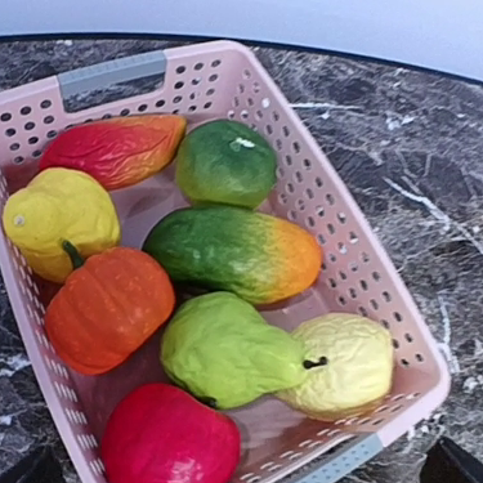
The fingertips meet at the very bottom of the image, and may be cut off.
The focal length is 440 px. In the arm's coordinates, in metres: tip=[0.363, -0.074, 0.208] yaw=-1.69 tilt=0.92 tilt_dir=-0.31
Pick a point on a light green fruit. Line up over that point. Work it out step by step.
Light green fruit: at (222, 352)
Spot straight below the gripper: (184, 461)
Gap right in the picture ≈ 0.019 m
Gap up in the picture ≈ 0.057 m
Picture right, in the arm's axes = (cos(yaw), sin(yaw)) = (cos(-1.69), sin(-1.69)) = (-0.119, -0.993)
Picture up, in the arm's axes = (-sin(yaw), cos(yaw)) = (0.993, -0.119)
Move = gap right * picture right + gap up * picture up = 0.019 * (-0.119, -0.993) + 0.057 * (0.993, -0.119) = (0.054, -0.026) m
Target = tip + move = (0.363, -0.074) + (0.054, -0.026) = (0.417, -0.100) m
Distance to move = sqrt(0.054^2 + (-0.026)^2) = 0.060 m
Already lined up (within 0.02 m)? 0.060 >= 0.02, so no
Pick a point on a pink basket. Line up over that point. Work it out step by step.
Pink basket: at (215, 79)
Spot straight below the gripper: (184, 461)
Gap right in the picture ≈ 0.015 m
Gap up in the picture ≈ 0.274 m
Picture right, in the arm's axes = (cos(yaw), sin(yaw)) = (cos(-1.69), sin(-1.69)) = (-0.119, -0.993)
Picture up, in the arm's axes = (-sin(yaw), cos(yaw)) = (0.993, -0.119)
Move = gap right * picture right + gap up * picture up = 0.015 * (-0.119, -0.993) + 0.274 * (0.993, -0.119) = (0.270, -0.048) m
Target = tip + move = (0.363, -0.074) + (0.270, -0.048) = (0.633, -0.122) m
Distance to move = sqrt(0.270^2 + (-0.048)^2) = 0.274 m
Already lined up (within 0.02 m)? 0.274 >= 0.02, so no
